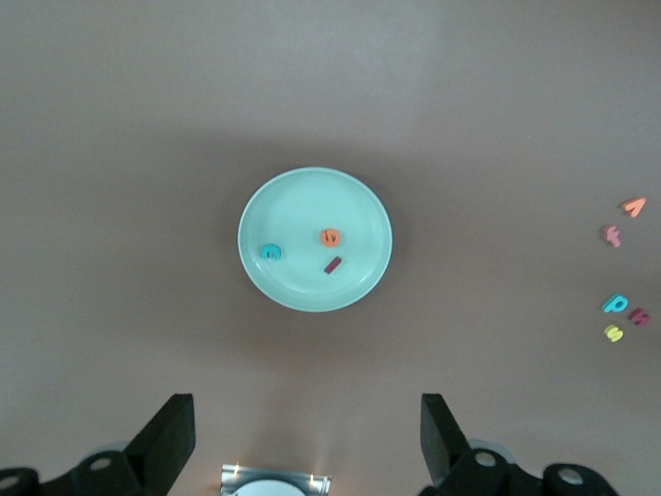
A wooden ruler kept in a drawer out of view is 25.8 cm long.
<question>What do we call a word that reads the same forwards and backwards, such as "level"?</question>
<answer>A word that reads the same in both directions is called a palindrome.</answer>
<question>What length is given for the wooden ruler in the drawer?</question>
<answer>25.8 cm</answer>
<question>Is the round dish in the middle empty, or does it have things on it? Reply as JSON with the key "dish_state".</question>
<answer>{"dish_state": "has things on it"}</answer>
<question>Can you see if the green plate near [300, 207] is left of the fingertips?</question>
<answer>yes</answer>
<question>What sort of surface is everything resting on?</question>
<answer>Everything is resting on a smooth, plain grey surface.</answer>
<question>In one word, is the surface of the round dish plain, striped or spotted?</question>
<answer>Plain</answer>
